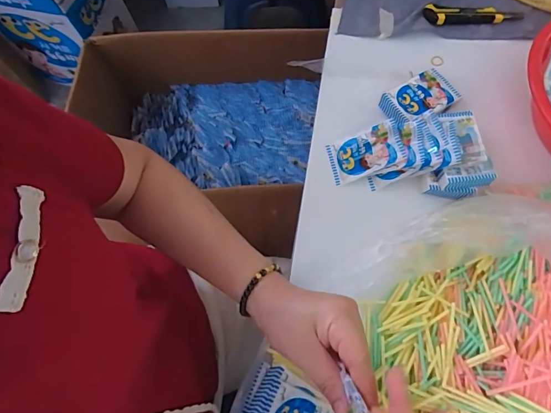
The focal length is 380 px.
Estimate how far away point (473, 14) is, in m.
0.654
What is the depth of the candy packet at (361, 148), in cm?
51.5
